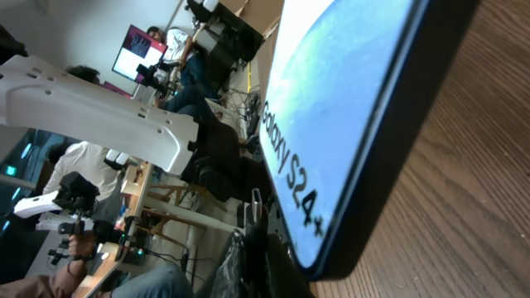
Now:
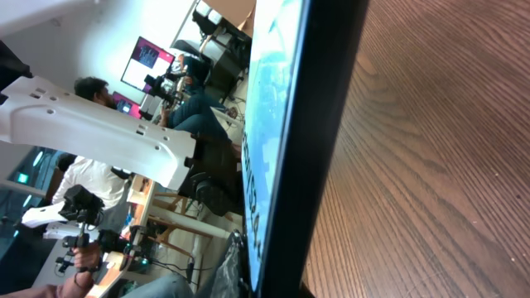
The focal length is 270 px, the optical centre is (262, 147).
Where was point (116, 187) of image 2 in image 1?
[109, 178]
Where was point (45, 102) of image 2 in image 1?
[42, 82]
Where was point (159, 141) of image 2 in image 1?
[161, 125]
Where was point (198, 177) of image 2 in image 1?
[201, 162]
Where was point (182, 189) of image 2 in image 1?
[185, 174]
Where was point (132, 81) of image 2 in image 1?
[124, 71]
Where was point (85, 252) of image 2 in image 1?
[81, 239]
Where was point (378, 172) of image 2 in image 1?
hidden
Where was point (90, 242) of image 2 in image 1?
[86, 229]
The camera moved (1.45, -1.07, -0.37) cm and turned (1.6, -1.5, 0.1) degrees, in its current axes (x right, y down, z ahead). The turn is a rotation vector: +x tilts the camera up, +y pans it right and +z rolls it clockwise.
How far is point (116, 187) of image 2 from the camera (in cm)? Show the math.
In image 1: (109, 178)
Lens distortion: small
Without the rotation = (109, 178) rotated by (-1.6, 1.5, -0.1) degrees = (118, 185)
Parallax in x = 118 - 116 = 2 px, too small to triangulate
Estimated depth ≈ 204.2 cm
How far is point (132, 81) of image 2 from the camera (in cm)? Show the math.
In image 1: (124, 71)
Lens distortion: small
Without the rotation = (124, 71) rotated by (-1.6, 1.5, -0.1) degrees = (134, 80)
Parallax in x = 134 - 132 = 2 px, too small to triangulate
Estimated depth ≈ 261.7 cm
